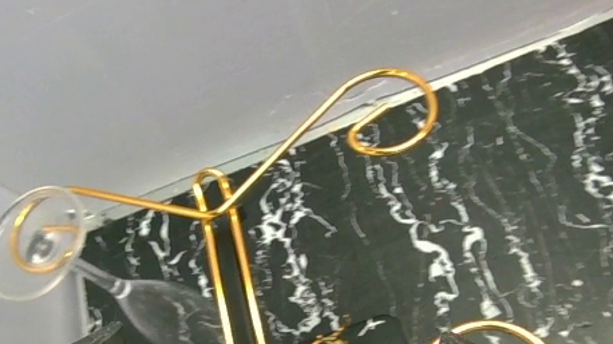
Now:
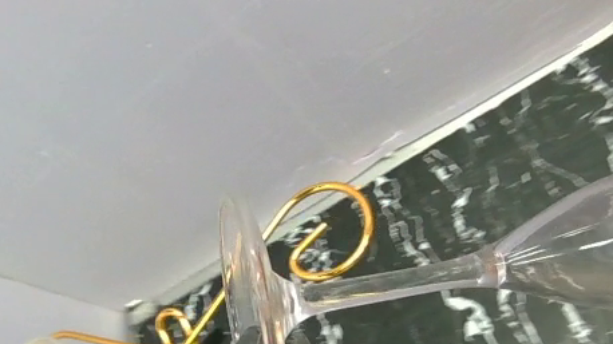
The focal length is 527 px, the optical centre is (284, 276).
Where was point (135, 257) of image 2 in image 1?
[96, 159]
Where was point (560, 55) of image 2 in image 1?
[542, 37]
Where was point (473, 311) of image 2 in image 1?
[438, 254]
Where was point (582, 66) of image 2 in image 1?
[561, 50]
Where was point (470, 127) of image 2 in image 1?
[453, 88]
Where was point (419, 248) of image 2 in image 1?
[393, 191]
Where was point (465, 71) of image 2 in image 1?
[459, 32]
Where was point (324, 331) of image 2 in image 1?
[290, 259]
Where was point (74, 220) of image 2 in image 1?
[42, 100]
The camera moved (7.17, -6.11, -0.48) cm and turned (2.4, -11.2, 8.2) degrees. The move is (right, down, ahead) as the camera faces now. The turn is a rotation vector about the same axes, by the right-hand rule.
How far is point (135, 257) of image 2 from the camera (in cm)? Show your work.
Match in image 1: (96, 159)
Lens distortion: small
Without the rotation = (96, 159) rotated by (-2.4, 11.2, -8.2) degrees = (194, 206)
Shift in x = 194 - 135 = 59 px
Pixels from centre = 194 - 284 = -90 px
Depth = (focal length * move right - pixels from centre * move ahead) / shift = (527 * 7.17 - (-90) * (-0.48)) / 59 = (3778.59 - 43.2) / 59 = 3735.39 / 59 = 63.3 cm
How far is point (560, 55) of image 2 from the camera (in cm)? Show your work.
Match in image 1: (542, 37)
Lens distortion: small
Without the rotation = (542, 37) rotated by (-2.4, 11.2, -8.2) degrees = (636, -8)
Shift in x = 636 - 560 = 76 px
Pixels from centre = 636 - 284 = 352 px
Depth = (focal length * move right - pixels from centre * move ahead) / shift = (527 * 7.17 - 352 * (-0.48)) / 76 = (3778.59 - (-168.96)) / 76 = 3947.55 / 76 = 51.9 cm
